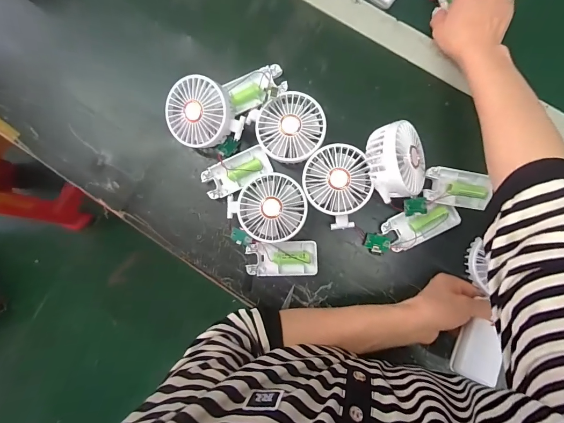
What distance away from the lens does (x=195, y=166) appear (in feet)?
1.487

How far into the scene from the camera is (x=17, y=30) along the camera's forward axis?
49.3 centimetres

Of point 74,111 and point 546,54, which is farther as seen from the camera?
point 546,54

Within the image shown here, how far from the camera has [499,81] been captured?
33.1 cm

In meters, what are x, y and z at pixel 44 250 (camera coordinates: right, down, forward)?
(-0.933, 0.155, 1.241)

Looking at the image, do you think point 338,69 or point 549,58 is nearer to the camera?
point 338,69

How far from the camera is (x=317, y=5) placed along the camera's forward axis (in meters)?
0.434

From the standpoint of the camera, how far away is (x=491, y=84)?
1.099ft

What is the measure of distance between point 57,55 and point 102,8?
100 millimetres

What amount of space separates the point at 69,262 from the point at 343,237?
4.111ft

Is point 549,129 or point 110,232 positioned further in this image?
point 110,232

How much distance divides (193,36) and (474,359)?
0.558 metres

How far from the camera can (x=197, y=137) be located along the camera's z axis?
40.3 centimetres

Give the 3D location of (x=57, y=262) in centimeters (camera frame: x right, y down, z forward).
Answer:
(-88.9, 20.1, 125.3)

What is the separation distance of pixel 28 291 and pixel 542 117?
1.621 metres

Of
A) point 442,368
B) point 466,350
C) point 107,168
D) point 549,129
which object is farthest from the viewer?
point 107,168

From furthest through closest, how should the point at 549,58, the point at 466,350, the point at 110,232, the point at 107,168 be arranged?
the point at 110,232, the point at 549,58, the point at 107,168, the point at 466,350

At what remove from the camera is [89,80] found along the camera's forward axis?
0.479 meters

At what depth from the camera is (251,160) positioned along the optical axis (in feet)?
1.411

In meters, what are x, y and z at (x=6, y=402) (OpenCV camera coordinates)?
(-1.101, 0.763, 1.265)

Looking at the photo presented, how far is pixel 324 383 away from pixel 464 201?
0.270m

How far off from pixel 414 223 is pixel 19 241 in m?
1.436

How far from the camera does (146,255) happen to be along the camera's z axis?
1355mm
